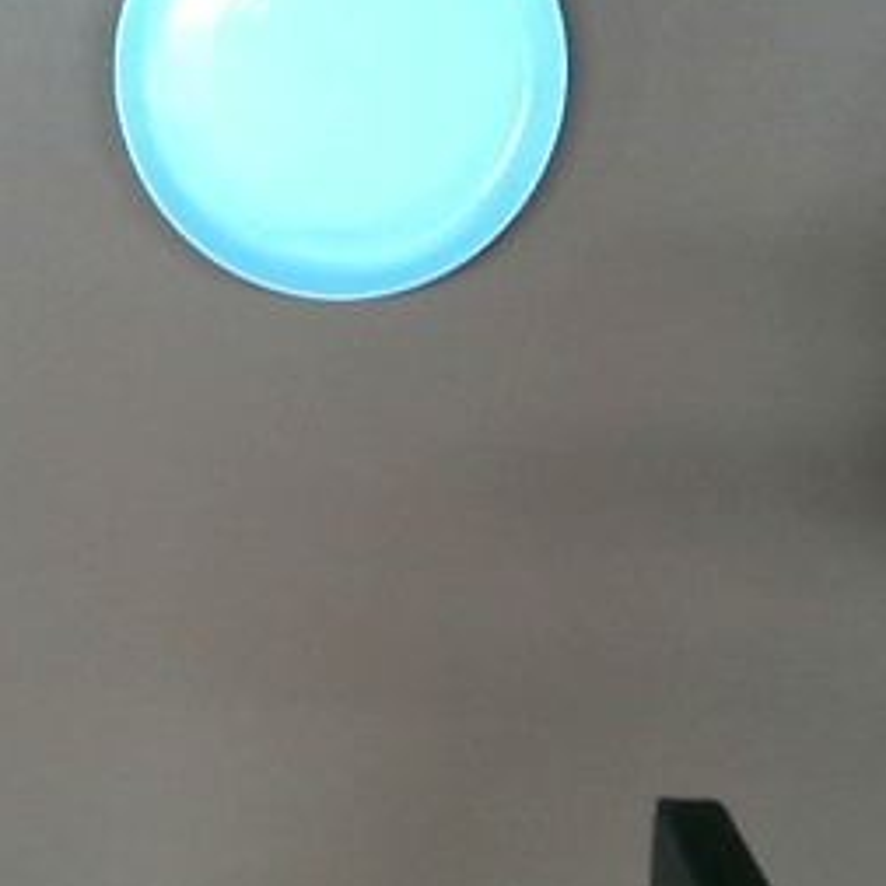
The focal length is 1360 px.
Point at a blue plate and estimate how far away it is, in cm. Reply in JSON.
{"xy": [344, 33], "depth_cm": 56.2}
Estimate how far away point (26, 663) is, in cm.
63.0
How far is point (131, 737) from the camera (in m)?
0.635
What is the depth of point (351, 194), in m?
0.575
